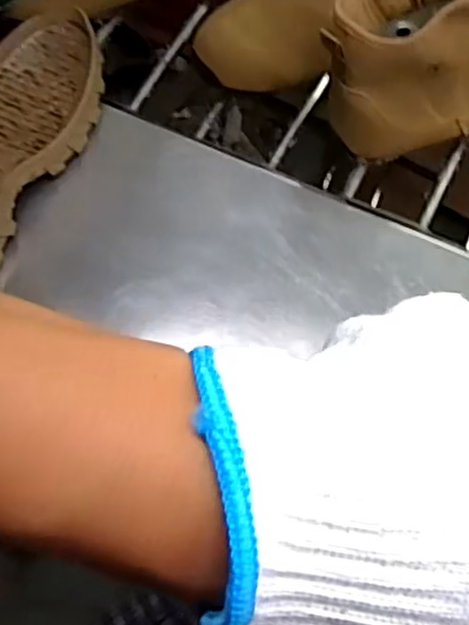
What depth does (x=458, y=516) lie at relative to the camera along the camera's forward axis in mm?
176

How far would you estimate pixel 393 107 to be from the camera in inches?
21.01

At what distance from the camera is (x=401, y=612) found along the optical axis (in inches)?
6.91

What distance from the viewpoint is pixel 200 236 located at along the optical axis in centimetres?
55.4

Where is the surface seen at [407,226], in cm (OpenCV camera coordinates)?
(13.8, -7.0, 55.2)

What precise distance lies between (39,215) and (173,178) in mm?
112

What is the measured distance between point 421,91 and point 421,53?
39 millimetres

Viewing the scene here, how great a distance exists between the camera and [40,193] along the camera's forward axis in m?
0.561

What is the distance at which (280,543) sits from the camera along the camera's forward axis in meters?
0.165

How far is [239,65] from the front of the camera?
570 millimetres

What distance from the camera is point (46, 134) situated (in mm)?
566

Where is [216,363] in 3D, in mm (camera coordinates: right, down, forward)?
(-5, 13, 189)

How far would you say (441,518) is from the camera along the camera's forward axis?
174 mm

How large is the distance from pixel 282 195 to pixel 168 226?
0.096 m

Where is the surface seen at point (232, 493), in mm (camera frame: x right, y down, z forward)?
(0, 42, 165)

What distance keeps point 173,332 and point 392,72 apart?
248mm

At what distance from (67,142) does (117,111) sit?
0.190 feet

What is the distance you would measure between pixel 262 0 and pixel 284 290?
24.3 centimetres
